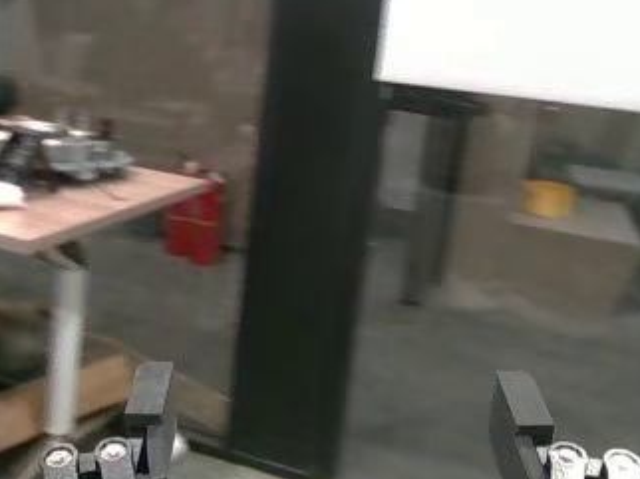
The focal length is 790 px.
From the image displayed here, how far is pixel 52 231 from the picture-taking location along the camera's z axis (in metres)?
1.281

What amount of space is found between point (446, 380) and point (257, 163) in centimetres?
67.0

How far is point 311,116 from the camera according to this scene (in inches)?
70.42

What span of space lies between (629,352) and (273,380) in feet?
2.695

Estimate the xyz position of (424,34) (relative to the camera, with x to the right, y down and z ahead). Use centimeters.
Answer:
(22.4, -44.0, 167.1)

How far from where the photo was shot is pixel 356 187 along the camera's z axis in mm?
1795

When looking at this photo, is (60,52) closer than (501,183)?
No

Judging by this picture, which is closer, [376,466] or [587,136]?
[587,136]

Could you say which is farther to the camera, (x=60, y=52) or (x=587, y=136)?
(x=60, y=52)

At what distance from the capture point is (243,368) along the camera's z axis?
6.520ft

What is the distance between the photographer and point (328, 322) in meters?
1.892

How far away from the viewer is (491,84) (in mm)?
1654

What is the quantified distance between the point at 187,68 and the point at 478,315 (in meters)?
0.901

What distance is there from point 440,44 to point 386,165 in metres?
0.296

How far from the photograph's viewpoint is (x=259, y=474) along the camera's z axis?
78.66 inches

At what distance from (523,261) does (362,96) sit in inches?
19.94

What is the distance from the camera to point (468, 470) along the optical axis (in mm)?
1903

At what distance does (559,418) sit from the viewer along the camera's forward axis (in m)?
1.815

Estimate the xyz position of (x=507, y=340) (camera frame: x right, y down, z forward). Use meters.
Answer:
(0.419, 0.225, 1.800)

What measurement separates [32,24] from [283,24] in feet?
2.420

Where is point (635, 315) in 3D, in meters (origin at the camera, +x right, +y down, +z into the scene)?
(0.668, 0.159, 1.710)
